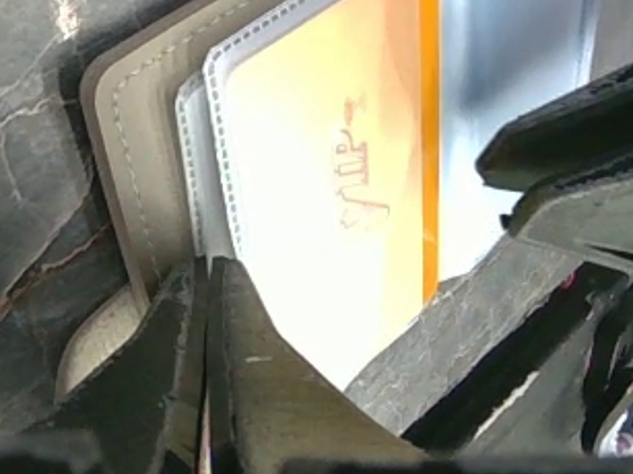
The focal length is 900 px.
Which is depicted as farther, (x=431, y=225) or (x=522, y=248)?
(x=522, y=248)

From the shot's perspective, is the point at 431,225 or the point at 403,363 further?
the point at 403,363

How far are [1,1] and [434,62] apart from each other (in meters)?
0.097

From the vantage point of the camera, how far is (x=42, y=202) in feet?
0.405

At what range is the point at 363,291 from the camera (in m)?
0.190

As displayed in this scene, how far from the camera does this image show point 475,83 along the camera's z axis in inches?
7.72

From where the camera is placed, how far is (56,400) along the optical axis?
14.1 centimetres

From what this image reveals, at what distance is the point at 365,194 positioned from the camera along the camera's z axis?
175mm

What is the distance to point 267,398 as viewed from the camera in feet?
0.294

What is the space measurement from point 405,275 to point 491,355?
12.2 cm

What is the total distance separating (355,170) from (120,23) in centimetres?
6.1

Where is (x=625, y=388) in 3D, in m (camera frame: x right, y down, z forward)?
(0.128, 0.063, 0.397)

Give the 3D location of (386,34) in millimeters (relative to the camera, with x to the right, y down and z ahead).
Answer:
(12, -37, 163)

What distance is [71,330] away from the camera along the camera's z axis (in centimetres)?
13.8

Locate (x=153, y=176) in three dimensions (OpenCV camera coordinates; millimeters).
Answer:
(-25, -9, 134)

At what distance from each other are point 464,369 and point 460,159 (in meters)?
0.097

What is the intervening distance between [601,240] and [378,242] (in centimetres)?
4.2

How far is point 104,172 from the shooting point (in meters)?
0.127

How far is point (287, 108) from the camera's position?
0.148m

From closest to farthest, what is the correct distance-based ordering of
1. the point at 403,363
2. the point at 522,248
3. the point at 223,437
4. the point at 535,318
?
the point at 223,437 → the point at 403,363 → the point at 522,248 → the point at 535,318

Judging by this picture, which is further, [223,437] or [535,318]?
[535,318]

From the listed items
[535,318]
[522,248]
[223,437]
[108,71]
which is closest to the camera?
[223,437]

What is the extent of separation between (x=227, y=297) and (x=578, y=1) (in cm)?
14.1
